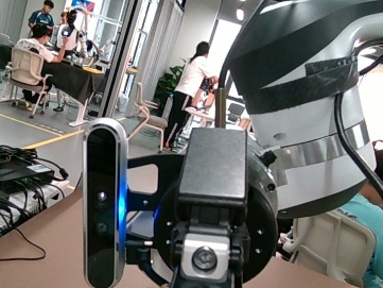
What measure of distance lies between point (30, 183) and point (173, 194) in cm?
109.0

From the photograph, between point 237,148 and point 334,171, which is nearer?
point 237,148

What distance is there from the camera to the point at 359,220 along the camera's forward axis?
5.823ft

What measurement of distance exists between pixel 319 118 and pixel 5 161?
3.590ft

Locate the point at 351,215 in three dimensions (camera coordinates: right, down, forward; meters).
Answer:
(0.677, 0.305, 1.792)

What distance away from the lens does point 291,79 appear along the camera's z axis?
1.209ft

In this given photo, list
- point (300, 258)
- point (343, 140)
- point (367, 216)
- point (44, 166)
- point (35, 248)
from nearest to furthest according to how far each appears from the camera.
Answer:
point (343, 140)
point (35, 248)
point (44, 166)
point (367, 216)
point (300, 258)

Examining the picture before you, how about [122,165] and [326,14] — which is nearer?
[122,165]

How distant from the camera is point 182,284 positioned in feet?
0.42

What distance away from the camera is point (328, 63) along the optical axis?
366mm

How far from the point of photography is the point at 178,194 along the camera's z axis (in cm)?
16.4

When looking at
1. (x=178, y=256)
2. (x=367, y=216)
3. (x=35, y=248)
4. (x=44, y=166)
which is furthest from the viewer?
(x=367, y=216)

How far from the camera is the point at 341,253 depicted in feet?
5.83

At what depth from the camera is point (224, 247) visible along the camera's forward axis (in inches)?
5.53

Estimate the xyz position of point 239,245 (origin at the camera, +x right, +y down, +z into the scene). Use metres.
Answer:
(0.017, 0.037, 0.150)

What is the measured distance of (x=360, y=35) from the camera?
38.6 centimetres

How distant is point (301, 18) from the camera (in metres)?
0.37

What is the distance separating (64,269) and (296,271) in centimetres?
77.9

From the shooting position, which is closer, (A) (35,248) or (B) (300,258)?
(A) (35,248)

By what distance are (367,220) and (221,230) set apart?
179.8 centimetres

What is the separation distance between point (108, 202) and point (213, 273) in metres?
0.10

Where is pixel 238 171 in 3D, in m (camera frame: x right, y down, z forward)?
(0.020, 0.012, 0.181)

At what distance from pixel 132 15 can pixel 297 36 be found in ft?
3.32
